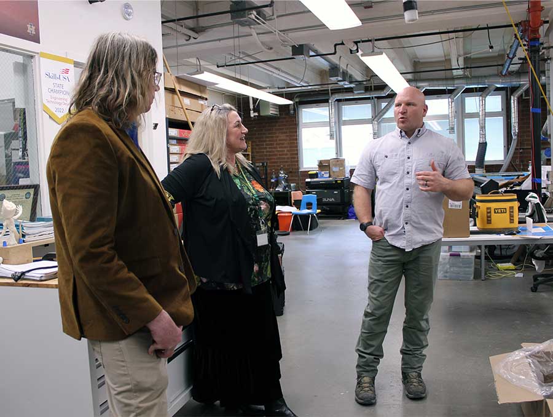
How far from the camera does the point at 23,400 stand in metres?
1.86

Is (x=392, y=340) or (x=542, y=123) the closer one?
(x=392, y=340)

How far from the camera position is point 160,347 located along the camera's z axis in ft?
3.87

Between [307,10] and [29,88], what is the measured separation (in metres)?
4.31

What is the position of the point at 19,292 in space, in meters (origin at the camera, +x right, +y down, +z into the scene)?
(-0.96, 0.32, 1.81)

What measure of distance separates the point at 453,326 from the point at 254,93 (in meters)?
5.70

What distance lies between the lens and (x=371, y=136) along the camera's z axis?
41.4 feet

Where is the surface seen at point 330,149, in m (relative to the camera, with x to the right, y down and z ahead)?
(1.44, -1.57, 12.92)

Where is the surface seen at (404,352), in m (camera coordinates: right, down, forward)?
(0.69, 0.77, 2.60)

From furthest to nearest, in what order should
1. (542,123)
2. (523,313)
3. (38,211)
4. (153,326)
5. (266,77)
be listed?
(266,77), (542,123), (523,313), (38,211), (153,326)

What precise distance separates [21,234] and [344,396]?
1.82m

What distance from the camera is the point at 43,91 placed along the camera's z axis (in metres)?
3.14

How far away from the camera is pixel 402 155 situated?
2439 millimetres

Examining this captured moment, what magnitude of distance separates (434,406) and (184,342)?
1290 mm

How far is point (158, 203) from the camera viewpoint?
121 centimetres

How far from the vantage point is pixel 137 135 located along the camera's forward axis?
1335mm

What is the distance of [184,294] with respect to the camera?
4.16 feet

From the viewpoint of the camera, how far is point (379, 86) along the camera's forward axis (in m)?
12.2

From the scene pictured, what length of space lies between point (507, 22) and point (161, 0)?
185 inches

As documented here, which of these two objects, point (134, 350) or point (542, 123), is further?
point (542, 123)

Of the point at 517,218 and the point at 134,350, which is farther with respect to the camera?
the point at 517,218

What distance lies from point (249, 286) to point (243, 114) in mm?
11234

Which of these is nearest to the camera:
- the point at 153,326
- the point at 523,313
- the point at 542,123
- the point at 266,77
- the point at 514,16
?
the point at 153,326
